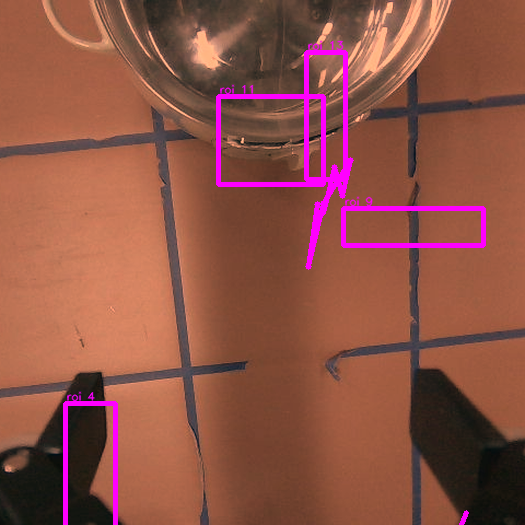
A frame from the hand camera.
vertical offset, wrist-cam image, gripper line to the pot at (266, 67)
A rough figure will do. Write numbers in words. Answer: Up fourteen centimetres.
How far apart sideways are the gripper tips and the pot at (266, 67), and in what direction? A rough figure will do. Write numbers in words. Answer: Right two centimetres.
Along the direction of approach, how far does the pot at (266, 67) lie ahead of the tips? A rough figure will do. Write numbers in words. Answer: Thirty-one centimetres.
